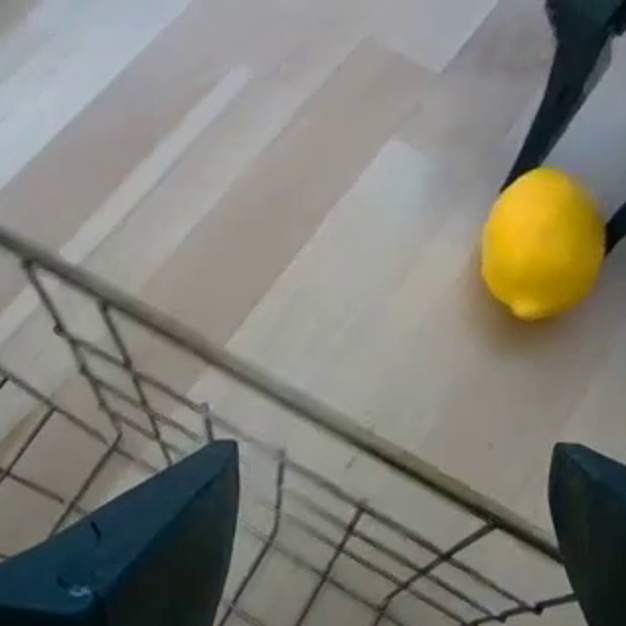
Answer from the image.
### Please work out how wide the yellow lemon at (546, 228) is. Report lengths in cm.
5.4 cm

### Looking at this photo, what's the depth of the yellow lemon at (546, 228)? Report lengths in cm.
25.3 cm

